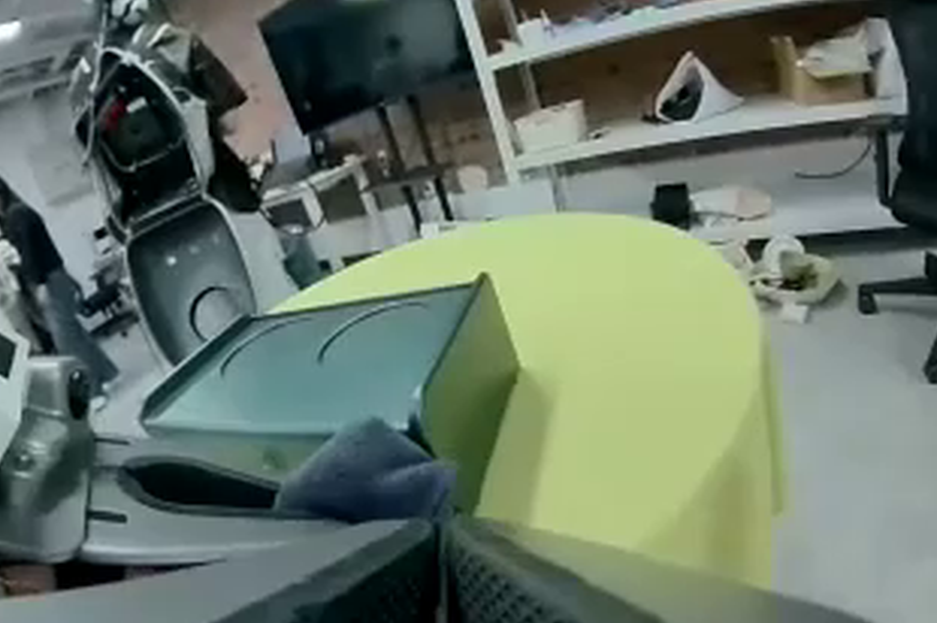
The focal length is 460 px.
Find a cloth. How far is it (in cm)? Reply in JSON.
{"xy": [367, 473], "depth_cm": 17.6}
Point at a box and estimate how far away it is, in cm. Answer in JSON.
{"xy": [805, 92], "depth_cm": 134.3}
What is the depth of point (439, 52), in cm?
204.4
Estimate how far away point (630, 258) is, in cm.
45.8
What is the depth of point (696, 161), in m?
2.177
